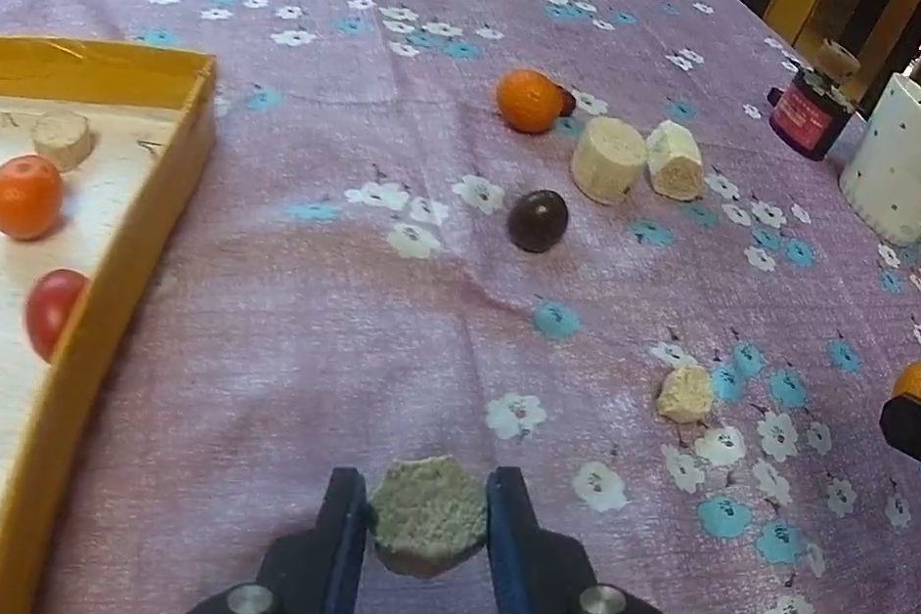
narrower than 1 centimetre, the dark round fruit located at (537, 224)?
No

So how far away from us is the dark round fruit located at (537, 224) in this picture in centimetres? Tell me briefly.
Estimated at 24.7 centimetres.

